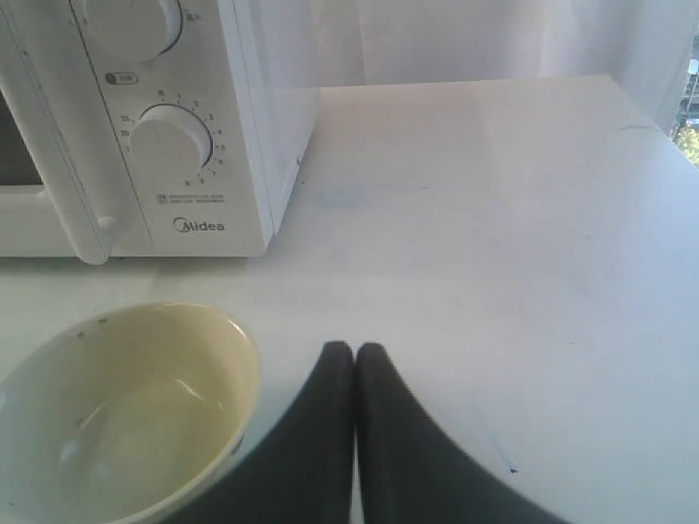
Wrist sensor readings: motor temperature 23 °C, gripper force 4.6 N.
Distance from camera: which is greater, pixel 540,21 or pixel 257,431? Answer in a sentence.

Pixel 540,21 is the more distant one.

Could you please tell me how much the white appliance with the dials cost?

I'm sorry, but I can't tell its price from a photo.

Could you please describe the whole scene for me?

A white Midea appliance with round dials, which looks like a microwave, stands at the upper left of a white tabletop. A cream-coloured bowl sits in the lower left, and the dark fingers of a gripper reach in from the bottom of the view. Most of the table to the right is clear apart from a few small marks.

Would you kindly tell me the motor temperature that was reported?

The reported motor temperature is 23 °C.

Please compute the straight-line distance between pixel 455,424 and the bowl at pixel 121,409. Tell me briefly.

Around 17.7 cm.

